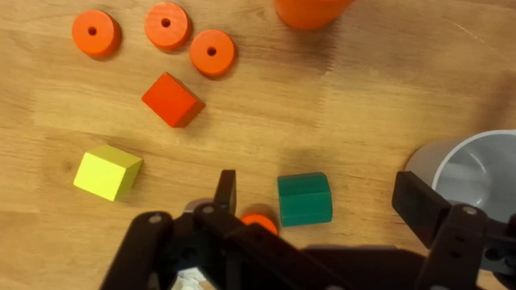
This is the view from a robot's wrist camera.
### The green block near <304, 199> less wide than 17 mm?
No

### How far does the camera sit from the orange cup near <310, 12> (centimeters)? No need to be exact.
Approx. 19 cm

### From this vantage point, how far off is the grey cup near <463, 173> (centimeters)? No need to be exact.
Approx. 25 cm

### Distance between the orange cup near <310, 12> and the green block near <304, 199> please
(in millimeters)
Approx. 128 mm

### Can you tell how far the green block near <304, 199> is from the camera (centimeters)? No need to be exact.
Approx. 22 cm

